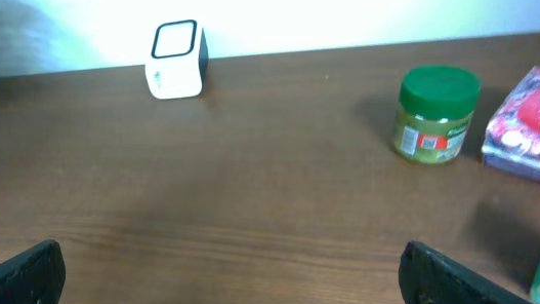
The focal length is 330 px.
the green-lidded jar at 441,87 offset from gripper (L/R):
right 20.0 cm
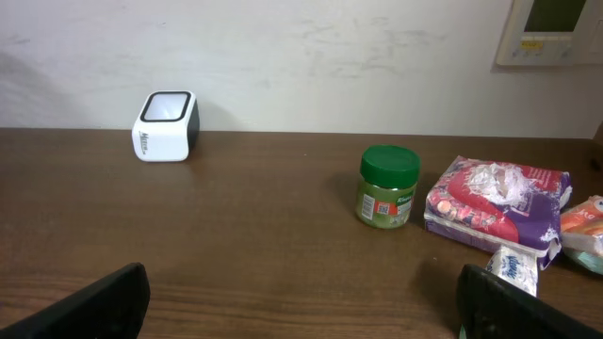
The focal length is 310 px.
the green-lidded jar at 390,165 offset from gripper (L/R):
right 9.8 cm
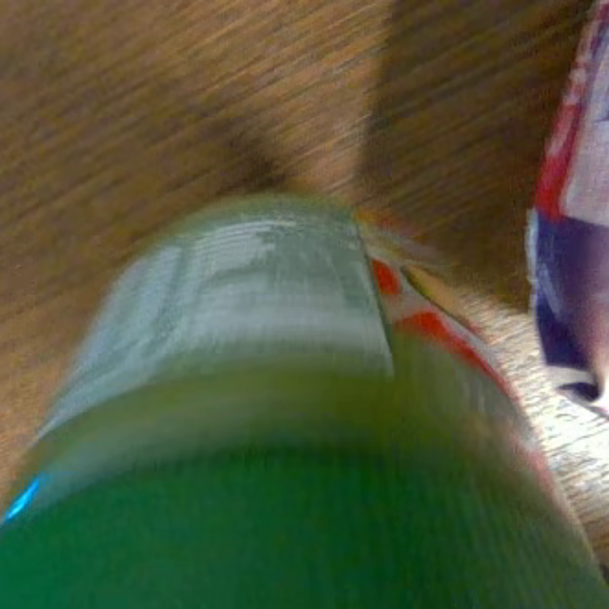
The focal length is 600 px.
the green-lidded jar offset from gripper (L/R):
right 0.2 cm
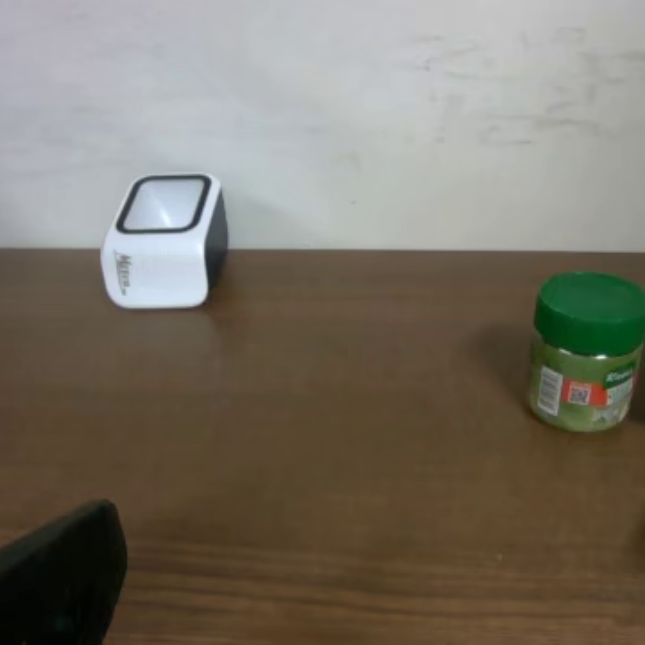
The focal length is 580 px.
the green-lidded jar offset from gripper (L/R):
right 10.3 cm
